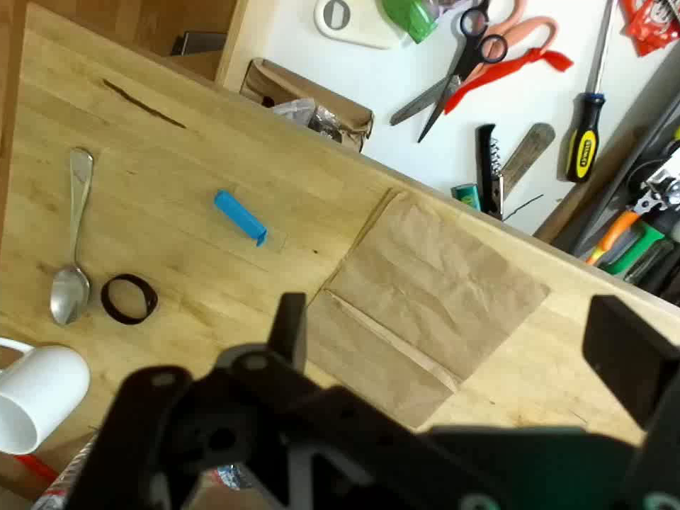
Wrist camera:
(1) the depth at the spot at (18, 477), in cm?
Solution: 73 cm
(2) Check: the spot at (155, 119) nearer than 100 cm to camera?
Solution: Yep
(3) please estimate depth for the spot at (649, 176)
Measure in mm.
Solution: 530 mm
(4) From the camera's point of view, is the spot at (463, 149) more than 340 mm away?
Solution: Yep
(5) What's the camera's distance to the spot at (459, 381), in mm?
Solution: 511 mm
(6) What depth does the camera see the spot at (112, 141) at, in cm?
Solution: 48 cm
